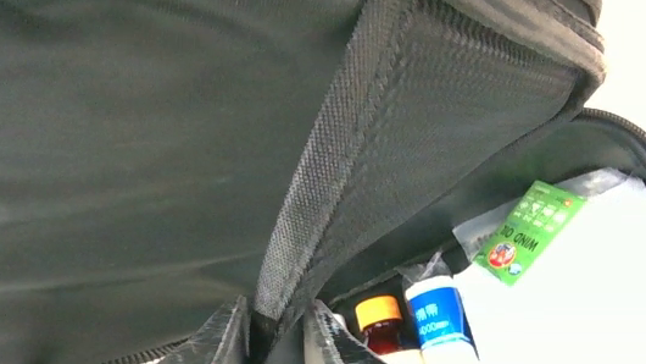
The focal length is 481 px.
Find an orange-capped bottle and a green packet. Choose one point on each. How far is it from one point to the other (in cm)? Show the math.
Orange-capped bottle: pixel (381, 316), depth ≈ 31.3 cm
Green packet: pixel (533, 229), depth ≈ 26.9 cm
Offset across the image ≈ 9.4 cm
Depth offset = 31.3 − 26.9 = 4.4 cm
Distance = √(offset across the image² + depth offset²) = √(9.4² + 4.4²) = 10.4 cm
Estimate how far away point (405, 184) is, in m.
0.14
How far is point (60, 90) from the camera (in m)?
0.12
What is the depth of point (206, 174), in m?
0.17
